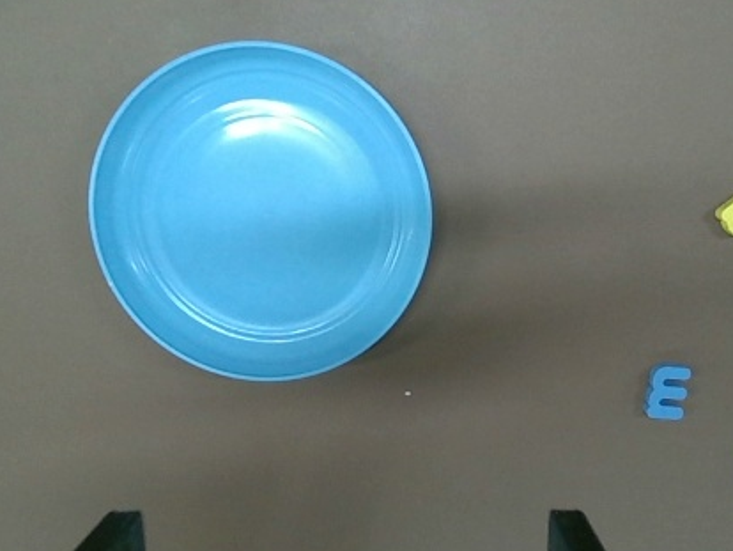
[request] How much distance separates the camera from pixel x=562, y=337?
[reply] 43.6 cm.
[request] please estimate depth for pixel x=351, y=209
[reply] 41.2 cm.
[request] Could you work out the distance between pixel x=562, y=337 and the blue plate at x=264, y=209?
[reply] 20.3 cm.
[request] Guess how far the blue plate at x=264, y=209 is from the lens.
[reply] 41.4 cm.
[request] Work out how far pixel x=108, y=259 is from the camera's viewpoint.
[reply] 40.7 cm.
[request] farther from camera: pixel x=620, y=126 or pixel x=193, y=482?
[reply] Pixel x=193, y=482.
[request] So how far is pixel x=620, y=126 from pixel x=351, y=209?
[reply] 16.9 cm.
